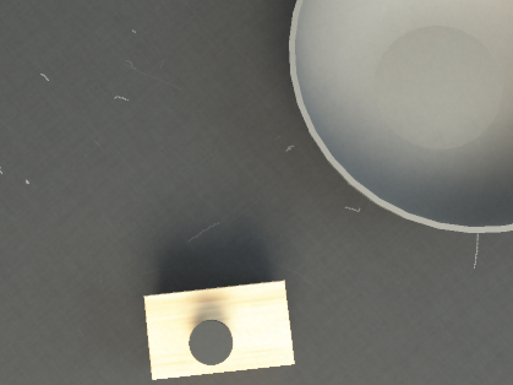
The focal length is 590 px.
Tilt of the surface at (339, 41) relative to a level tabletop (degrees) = 36 deg
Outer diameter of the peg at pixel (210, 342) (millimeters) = 20 millimeters
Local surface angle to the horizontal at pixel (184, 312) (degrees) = 0 deg
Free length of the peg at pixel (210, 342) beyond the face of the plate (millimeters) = 17 millimeters
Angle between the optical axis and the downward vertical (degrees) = 12 deg
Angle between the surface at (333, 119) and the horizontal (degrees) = 40 deg
